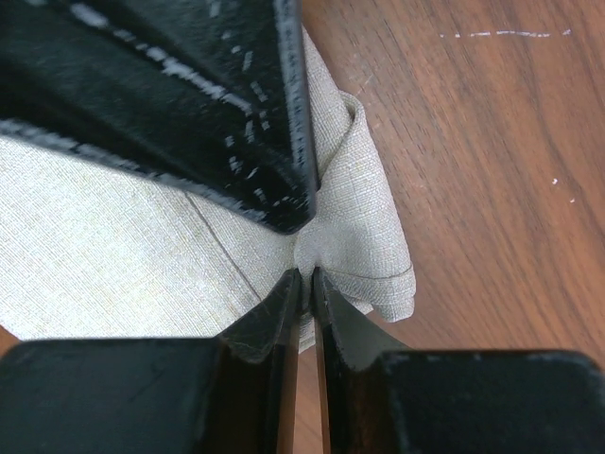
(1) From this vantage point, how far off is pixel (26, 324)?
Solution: The camera is separated from pixel (26, 324) by 155 millimetres.
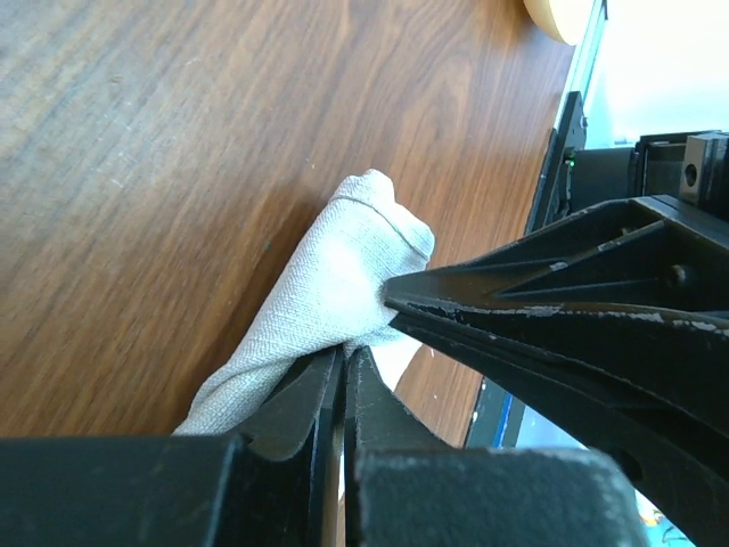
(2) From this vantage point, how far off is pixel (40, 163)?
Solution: The camera is separated from pixel (40, 163) by 95 millimetres.
